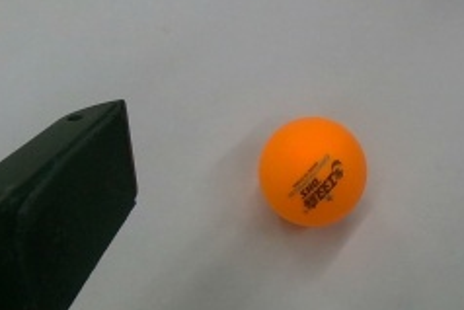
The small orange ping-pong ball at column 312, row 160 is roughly 1.4 inches across.
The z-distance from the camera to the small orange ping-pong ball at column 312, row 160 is 5.5 inches.
